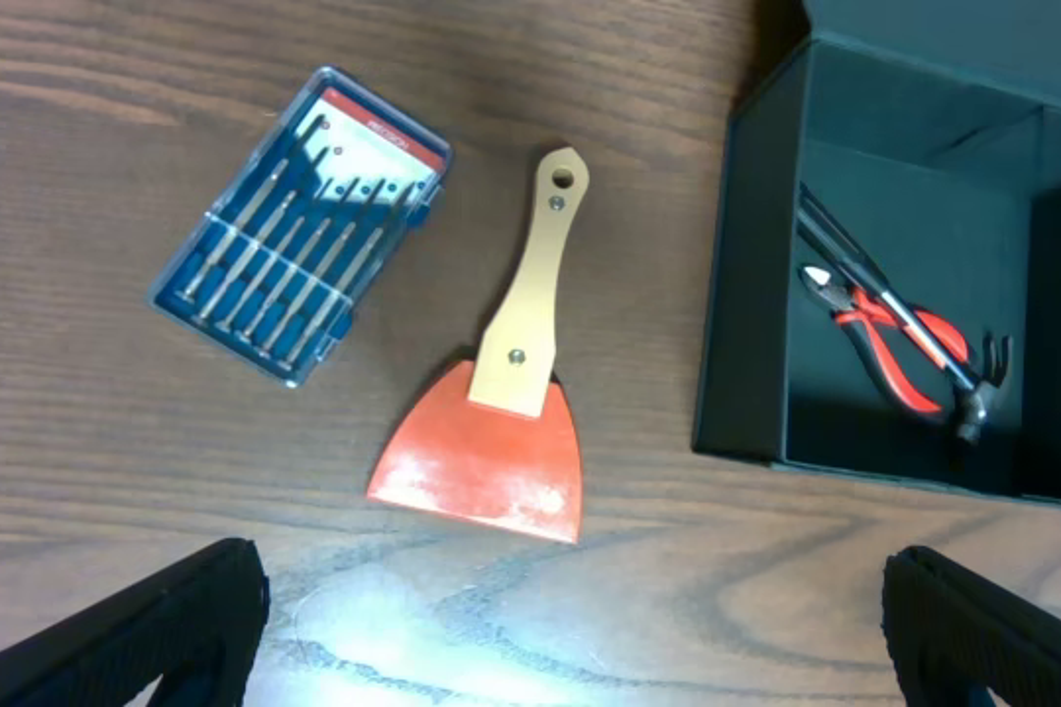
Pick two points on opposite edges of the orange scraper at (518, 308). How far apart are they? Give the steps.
Real size ≈ 17.5 cm
Edges: (471, 521), (554, 151)
Size in pixels = √((554 - 471)² + (521 - 151)²) = 379 px
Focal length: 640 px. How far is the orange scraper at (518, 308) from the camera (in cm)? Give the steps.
Distance = focal length · real size / size in pixels = 640 · 17.5 / 379 = 29.6 cm
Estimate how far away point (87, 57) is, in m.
0.278
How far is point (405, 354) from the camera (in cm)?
29.4
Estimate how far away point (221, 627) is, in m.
0.085
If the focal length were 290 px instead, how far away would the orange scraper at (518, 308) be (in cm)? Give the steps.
Distance = focal length · real size / size in pixels = 290 · 17.5 / 379 = 13.4 cm
